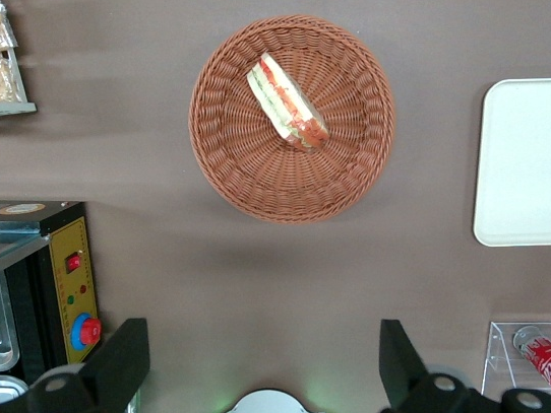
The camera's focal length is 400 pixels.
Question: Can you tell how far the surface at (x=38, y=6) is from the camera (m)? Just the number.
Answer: 0.60

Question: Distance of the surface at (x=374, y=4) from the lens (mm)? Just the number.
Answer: 560

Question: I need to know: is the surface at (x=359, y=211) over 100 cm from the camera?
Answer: No.

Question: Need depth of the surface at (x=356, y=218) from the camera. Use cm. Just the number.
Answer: 65

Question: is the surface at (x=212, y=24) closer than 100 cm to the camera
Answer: Yes.

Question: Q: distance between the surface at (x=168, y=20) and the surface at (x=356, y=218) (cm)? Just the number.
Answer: 42

